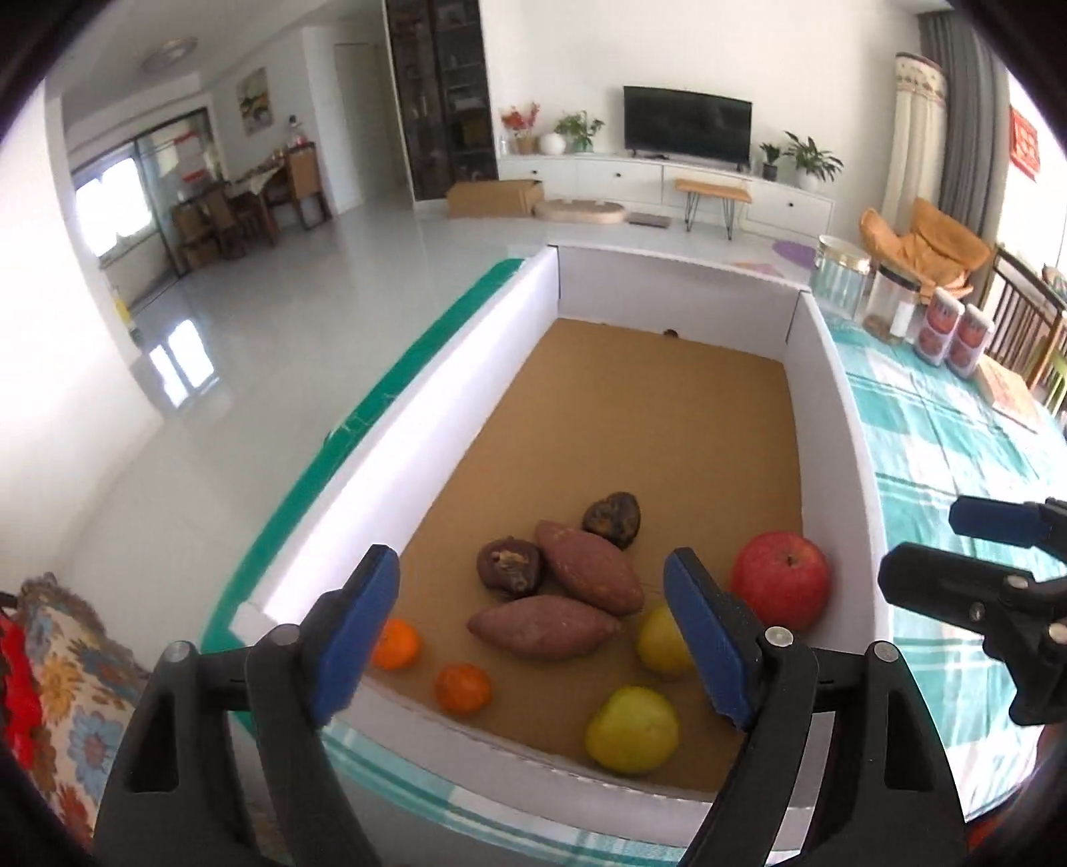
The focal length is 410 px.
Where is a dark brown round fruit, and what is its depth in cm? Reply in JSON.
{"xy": [509, 564], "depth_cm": 25.6}
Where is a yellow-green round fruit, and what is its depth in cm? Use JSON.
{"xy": [631, 735], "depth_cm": 16.1}
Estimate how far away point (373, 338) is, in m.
1.684
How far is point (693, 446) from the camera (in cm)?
34.2
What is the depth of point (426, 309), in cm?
178.7
